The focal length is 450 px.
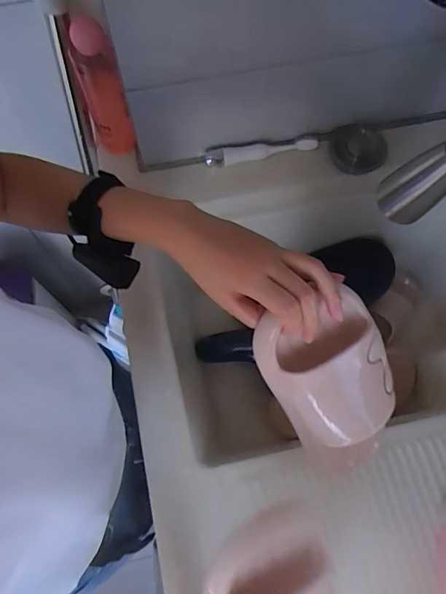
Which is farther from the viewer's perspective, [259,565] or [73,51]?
[73,51]

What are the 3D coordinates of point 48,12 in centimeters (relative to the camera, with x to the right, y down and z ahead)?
(-19.6, -32.0, 50.8)

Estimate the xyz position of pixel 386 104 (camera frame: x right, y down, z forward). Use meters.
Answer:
(0.256, -0.302, 0.709)

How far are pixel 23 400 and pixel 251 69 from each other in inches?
18.15

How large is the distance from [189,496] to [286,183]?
44.5 centimetres

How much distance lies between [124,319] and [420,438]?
1.337 feet

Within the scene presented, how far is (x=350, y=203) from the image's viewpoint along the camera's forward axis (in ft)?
2.229

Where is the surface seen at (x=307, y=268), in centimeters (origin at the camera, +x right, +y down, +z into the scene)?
(6.5, -2.2, 34.8)

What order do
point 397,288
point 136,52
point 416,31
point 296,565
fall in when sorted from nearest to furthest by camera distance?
point 296,565
point 136,52
point 416,31
point 397,288

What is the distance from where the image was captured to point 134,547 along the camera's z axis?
631mm

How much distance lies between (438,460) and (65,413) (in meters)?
0.459

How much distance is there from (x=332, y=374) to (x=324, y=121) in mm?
442

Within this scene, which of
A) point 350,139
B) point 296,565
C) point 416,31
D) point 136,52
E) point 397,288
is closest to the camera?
point 296,565

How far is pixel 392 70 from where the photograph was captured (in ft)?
2.089

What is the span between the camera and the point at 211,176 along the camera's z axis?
2.214ft

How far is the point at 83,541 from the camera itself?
1.244ft

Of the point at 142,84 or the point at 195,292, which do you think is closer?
the point at 142,84

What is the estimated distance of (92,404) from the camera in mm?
410

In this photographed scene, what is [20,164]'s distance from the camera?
43.7 centimetres

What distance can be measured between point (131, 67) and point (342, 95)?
29.8 centimetres

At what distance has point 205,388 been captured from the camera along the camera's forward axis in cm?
73.4

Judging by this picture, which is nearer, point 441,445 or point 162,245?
point 162,245

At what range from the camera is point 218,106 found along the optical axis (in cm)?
59.8
